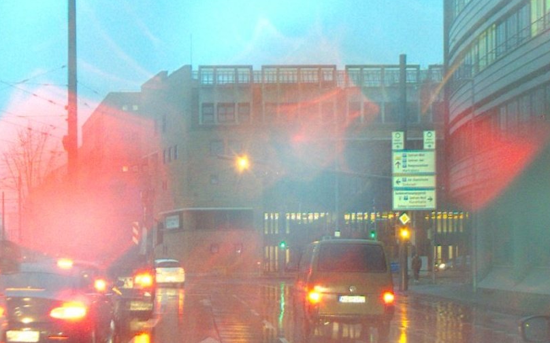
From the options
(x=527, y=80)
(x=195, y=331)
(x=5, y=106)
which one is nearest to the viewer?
(x=195, y=331)

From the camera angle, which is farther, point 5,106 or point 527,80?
point 5,106

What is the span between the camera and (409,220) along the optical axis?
56305 mm

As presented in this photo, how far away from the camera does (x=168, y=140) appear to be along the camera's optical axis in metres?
29.5

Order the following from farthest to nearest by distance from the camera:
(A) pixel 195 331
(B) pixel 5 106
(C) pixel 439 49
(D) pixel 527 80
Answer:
(C) pixel 439 49 → (B) pixel 5 106 → (D) pixel 527 80 → (A) pixel 195 331

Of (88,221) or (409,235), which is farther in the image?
(409,235)

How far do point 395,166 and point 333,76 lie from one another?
544 centimetres

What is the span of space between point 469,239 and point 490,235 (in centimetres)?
62

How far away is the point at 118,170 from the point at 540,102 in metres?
12.2

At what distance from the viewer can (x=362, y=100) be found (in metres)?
56.6

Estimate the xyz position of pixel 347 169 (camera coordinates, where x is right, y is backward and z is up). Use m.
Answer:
(3.72, -56.70, 0.09)

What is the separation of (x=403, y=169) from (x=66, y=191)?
98.1 feet

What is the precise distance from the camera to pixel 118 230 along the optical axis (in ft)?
96.4

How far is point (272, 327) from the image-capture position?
21444mm

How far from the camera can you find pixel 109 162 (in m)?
29.4

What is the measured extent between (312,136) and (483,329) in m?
26.0

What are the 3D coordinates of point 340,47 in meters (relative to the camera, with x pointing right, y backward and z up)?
(3.31, -56.62, 6.00)

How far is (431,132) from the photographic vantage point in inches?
2223

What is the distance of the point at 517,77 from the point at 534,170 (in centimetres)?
263

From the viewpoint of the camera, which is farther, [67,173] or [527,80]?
[527,80]

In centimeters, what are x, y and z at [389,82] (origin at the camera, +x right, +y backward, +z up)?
(579, -5641, 428)

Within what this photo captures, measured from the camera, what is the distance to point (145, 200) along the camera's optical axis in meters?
31.8

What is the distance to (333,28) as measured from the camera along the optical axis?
5645cm
